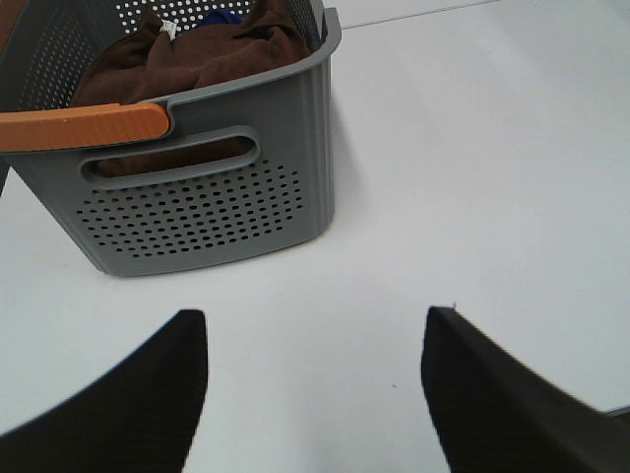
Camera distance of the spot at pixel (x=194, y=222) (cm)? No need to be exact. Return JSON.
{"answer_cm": 39}
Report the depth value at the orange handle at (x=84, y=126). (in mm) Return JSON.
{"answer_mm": 296}
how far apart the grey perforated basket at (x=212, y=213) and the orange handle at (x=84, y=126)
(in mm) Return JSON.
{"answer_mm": 121}
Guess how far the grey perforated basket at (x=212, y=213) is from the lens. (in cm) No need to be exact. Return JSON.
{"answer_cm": 39}
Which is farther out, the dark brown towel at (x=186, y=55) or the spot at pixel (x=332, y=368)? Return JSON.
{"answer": "dark brown towel at (x=186, y=55)"}
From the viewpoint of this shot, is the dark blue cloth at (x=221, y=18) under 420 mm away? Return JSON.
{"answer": false}
